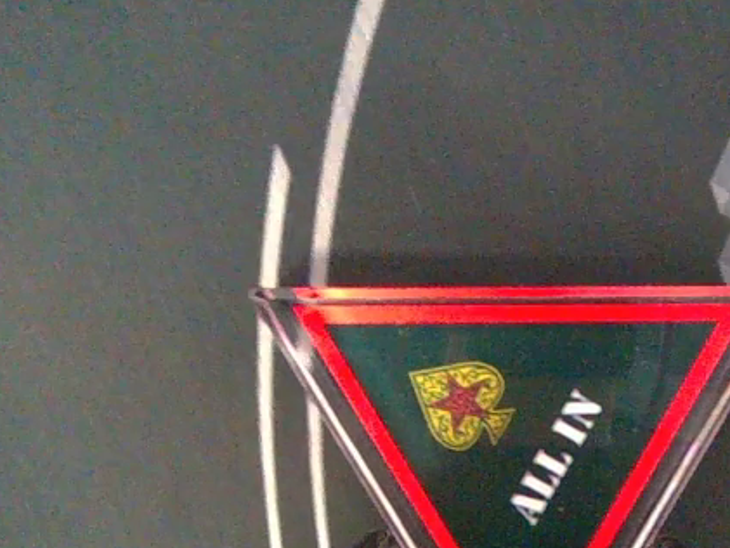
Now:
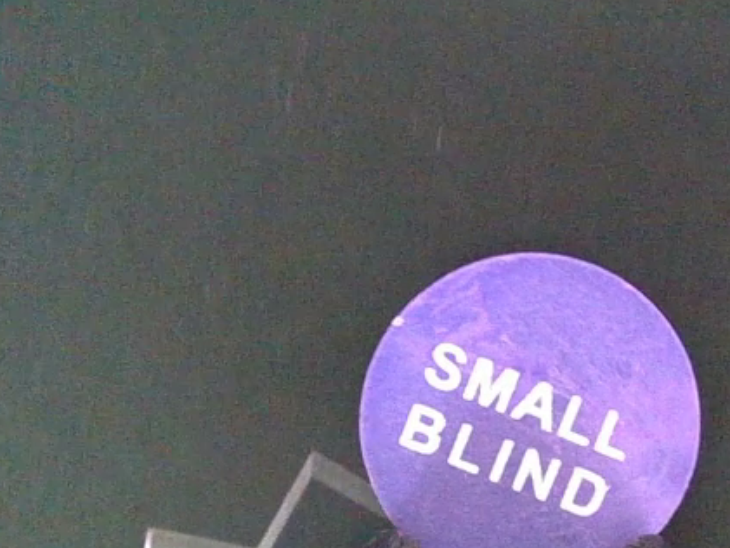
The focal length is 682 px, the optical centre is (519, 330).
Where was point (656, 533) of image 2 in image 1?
on the gripper
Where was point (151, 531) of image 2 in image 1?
out of view
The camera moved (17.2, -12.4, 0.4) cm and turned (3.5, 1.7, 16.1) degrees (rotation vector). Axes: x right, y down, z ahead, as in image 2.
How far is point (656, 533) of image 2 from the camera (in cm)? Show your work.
Match in image 1: it moves with the camera, so can't triangulate
Depth ≈ 9.0 cm
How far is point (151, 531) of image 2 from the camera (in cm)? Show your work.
Match in image 1: out of view, so can't triangulate
Depth ≈ 9.5 cm
